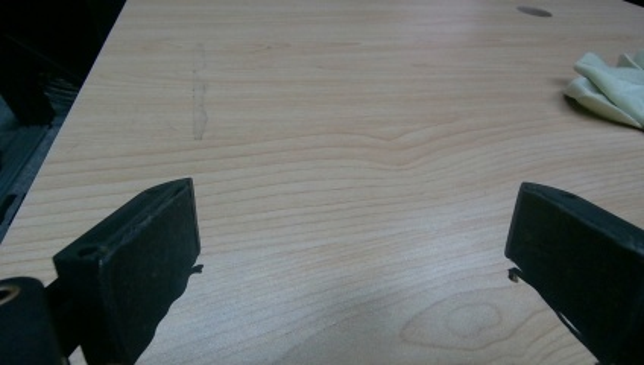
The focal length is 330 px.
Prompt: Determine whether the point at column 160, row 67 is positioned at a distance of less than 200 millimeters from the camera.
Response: no

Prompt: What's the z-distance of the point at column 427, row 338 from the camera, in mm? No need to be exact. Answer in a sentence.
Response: The point at column 427, row 338 sits 126 millimeters from the camera.

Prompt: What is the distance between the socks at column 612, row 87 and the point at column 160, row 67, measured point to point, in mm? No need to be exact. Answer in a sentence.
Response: Between the socks at column 612, row 87 and the point at column 160, row 67, the distance is 373 millimeters.

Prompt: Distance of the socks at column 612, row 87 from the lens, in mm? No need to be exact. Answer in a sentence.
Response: The camera's distance to the socks at column 612, row 87 comes out to 269 millimeters.

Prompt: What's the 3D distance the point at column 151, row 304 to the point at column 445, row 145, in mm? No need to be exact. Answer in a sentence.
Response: The point at column 151, row 304 and the point at column 445, row 145 are 199 millimeters apart.

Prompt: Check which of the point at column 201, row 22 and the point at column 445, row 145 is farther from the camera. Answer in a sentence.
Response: Between the point at column 201, row 22 and the point at column 445, row 145, the object deeper in the scene is the point at column 201, row 22.

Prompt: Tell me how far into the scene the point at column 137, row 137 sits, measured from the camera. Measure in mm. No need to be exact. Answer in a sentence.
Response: The point at column 137, row 137 appears at a camera distance of 202 millimeters.

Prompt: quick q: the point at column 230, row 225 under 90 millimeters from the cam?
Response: no

